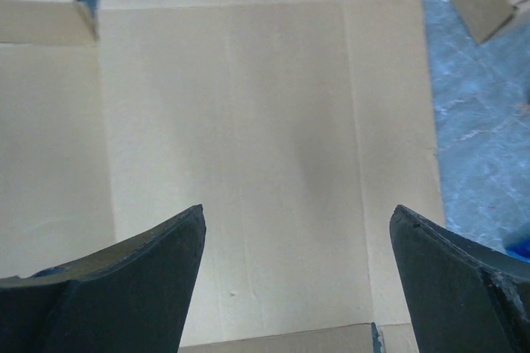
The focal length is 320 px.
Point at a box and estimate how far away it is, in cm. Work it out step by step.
Location: (259, 118)
Edge pixels: (27, 174), (437, 174)
Size in the image = 437 - 27 = 410 px
Real size ≈ 36.4 cm
Distance from the camera = focal length * real size / size in the image = 320 * 36.4 / 410 = 28.4 cm
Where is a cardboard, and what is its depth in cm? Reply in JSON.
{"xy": [63, 23], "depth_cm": 28.6}
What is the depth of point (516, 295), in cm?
6.2
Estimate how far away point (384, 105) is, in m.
0.252
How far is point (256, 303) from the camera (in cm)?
26.8
